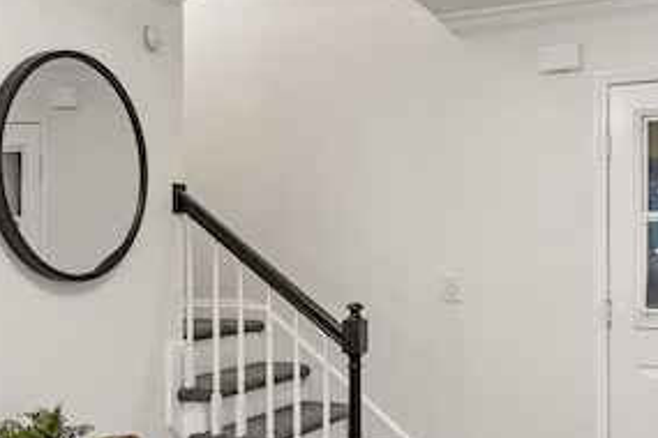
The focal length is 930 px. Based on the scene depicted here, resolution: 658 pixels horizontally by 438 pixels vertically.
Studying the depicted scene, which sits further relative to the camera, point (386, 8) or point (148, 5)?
point (386, 8)

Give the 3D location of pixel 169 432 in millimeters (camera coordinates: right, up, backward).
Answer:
(-633, -849, -3664)

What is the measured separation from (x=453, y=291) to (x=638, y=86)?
1.18m

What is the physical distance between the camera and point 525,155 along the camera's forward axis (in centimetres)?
413

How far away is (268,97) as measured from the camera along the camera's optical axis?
15.2 ft

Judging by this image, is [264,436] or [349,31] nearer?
[264,436]

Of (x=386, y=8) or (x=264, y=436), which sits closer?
(x=264, y=436)

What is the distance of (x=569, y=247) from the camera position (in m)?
4.03

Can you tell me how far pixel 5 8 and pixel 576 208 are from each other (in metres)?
2.42

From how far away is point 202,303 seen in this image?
4.61m

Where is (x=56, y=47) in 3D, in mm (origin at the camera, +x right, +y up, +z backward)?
(-921, 580, -3168)

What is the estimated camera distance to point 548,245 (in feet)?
13.4

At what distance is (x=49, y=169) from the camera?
306 centimetres

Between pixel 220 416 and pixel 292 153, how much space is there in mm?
1425

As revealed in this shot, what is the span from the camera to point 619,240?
3.95m

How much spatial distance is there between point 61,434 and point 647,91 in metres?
2.70

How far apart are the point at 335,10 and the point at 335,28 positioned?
9cm

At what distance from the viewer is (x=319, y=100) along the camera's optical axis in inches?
179

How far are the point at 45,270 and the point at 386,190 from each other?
6.07 ft

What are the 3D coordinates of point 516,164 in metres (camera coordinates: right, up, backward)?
(0.83, 0.24, -4.15)

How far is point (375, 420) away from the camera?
4385 mm
